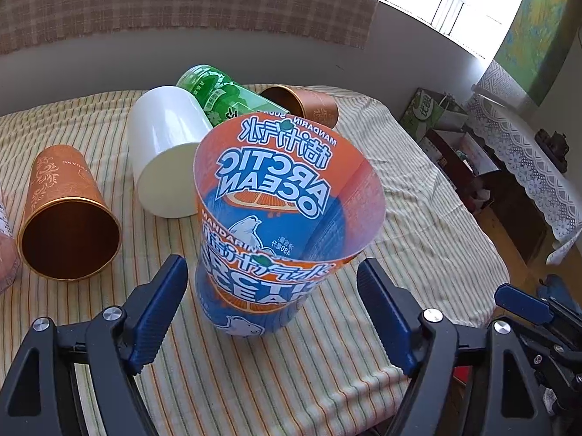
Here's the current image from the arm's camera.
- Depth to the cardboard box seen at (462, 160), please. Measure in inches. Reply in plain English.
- The camera is separated from the cardboard box seen at (462, 160) by 21.3 in.
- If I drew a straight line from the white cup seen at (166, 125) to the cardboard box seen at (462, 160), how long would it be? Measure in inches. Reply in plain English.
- Straight-line distance, the white cup seen at (166, 125) to the cardboard box seen at (462, 160): 26.2 in.
